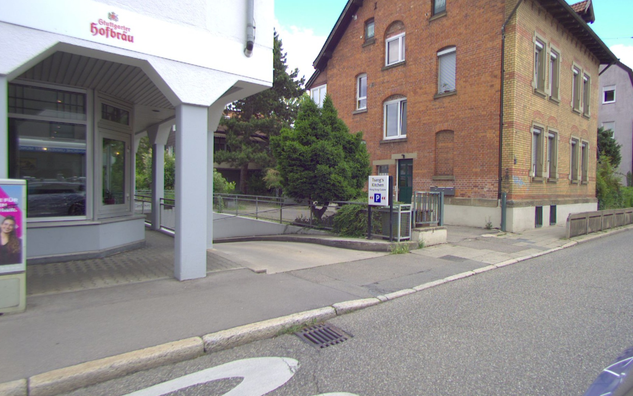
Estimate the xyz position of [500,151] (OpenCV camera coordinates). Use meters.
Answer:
(6.72, -1.62, 13.07)

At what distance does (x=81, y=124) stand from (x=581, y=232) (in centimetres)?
1475

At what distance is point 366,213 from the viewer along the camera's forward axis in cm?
1004

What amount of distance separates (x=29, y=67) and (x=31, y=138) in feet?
40.7

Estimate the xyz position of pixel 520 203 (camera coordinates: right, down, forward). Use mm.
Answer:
(7318, 190, 12831)

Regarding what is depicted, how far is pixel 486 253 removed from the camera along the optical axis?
849 cm

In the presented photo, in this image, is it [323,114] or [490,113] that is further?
[490,113]

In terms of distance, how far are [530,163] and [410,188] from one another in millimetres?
4850

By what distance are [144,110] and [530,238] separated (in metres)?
11.7

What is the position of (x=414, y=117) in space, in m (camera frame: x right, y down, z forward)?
(4.34, -3.43, 15.92)

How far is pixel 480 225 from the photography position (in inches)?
536

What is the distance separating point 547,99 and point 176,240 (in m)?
15.2

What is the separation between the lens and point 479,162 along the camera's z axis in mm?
13672

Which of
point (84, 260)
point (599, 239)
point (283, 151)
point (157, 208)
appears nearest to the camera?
point (84, 260)

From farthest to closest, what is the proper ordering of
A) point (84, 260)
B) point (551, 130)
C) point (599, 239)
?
point (551, 130) → point (599, 239) → point (84, 260)

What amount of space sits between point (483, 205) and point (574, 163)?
7710mm

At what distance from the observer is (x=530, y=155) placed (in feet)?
44.4

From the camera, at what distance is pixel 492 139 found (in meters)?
13.3

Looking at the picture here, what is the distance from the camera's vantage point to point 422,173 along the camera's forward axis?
1564 centimetres

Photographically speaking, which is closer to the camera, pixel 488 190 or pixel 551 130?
pixel 488 190

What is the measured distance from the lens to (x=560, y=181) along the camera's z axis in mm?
15740

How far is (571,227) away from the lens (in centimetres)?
1155

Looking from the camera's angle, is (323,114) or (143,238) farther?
(323,114)
